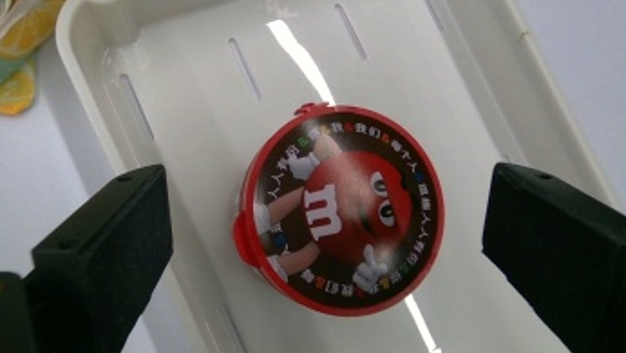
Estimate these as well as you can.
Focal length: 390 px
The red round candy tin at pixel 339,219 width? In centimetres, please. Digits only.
6.3
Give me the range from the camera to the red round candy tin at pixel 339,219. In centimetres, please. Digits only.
11.6
